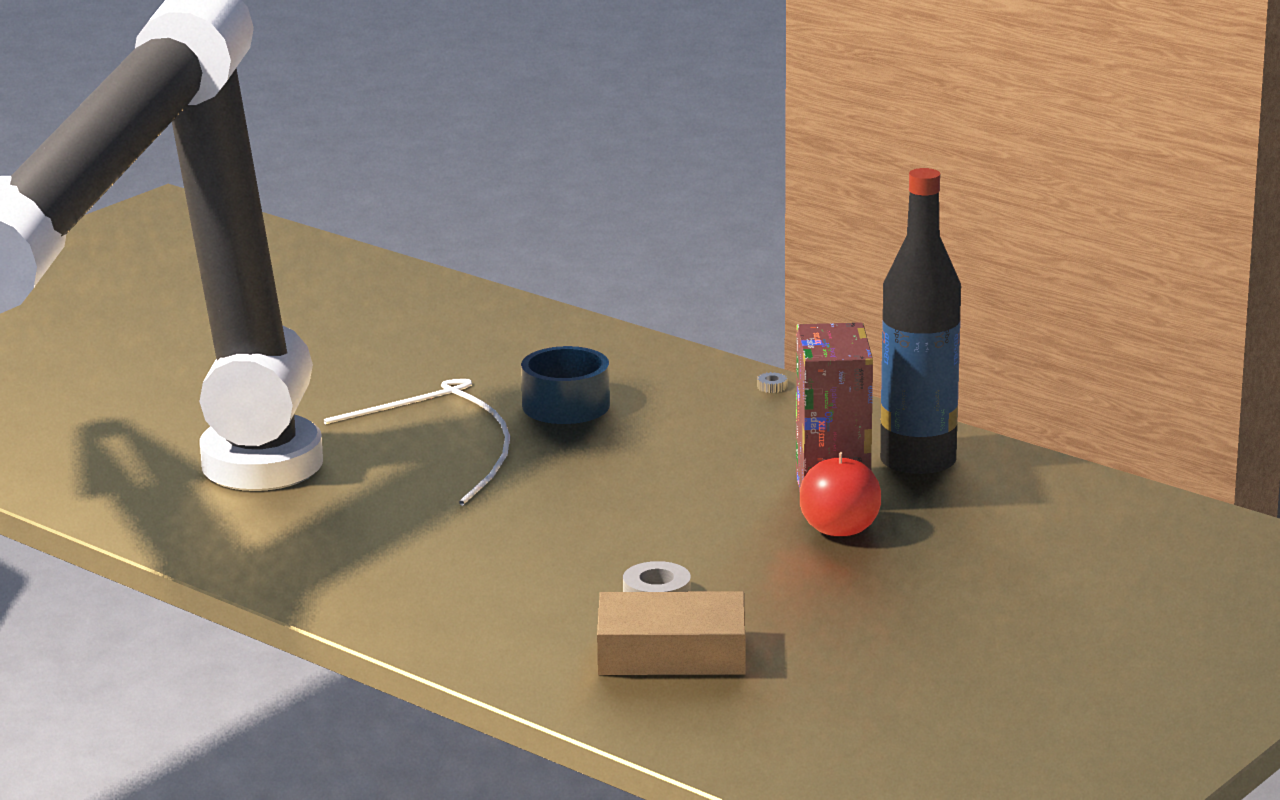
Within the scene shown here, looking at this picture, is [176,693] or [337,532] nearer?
[337,532]

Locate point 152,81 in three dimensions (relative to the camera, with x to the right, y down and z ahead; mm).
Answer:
(-447, -292, 2966)

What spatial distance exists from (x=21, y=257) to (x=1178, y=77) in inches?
94.58

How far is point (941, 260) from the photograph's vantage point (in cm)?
312.3

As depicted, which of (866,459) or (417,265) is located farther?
(417,265)

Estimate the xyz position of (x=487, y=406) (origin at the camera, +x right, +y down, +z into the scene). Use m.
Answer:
(-0.158, 0.007, 3.345)

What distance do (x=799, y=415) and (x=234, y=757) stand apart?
5.327 ft

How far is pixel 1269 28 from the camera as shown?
15.273 feet

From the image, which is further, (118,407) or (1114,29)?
(1114,29)

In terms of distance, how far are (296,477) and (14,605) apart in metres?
1.870

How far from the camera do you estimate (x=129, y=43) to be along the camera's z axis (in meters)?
7.506

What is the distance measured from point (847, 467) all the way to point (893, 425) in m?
0.156

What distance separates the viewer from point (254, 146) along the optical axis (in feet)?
22.436

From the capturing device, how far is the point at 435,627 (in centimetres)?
291.3

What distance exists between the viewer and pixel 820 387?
3063 millimetres

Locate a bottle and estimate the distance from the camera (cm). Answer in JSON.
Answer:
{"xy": [920, 341], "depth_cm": 313.6}

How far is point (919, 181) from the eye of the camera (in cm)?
309.5

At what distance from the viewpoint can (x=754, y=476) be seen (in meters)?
3.194
